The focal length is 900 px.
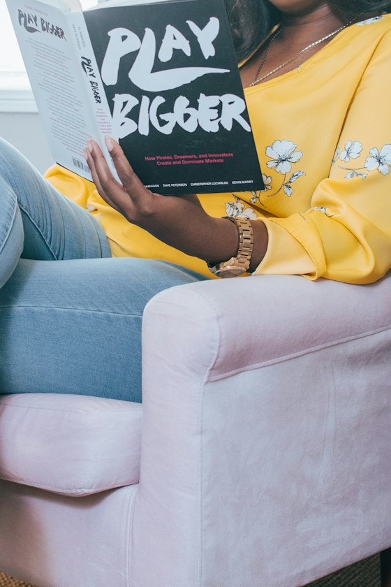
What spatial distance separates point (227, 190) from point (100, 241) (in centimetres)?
35

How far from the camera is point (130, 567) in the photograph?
2.99 feet

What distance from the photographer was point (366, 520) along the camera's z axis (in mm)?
1054

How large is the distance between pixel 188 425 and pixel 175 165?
29cm

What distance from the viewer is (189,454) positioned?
84cm

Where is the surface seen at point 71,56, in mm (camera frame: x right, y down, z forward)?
(-132, -251, 942)

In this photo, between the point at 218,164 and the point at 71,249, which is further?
the point at 71,249

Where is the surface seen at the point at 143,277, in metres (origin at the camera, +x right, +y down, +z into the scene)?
(-0.06, -0.02, 1.04)

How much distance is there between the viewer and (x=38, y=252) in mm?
1140

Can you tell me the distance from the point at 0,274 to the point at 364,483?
0.47 metres

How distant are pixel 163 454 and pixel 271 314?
0.56ft

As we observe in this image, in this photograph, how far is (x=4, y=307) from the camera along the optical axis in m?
1.01

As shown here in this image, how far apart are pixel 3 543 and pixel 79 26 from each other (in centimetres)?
57

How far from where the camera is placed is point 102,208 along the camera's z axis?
1324 millimetres

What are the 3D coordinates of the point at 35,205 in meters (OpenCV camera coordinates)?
(-0.19, -0.10, 1.06)

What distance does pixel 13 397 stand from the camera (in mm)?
992

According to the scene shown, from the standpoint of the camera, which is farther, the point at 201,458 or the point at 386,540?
the point at 386,540

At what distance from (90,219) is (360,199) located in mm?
399

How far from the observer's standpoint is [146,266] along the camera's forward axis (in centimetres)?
107

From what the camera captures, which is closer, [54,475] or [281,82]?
[54,475]

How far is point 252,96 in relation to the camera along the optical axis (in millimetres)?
1242
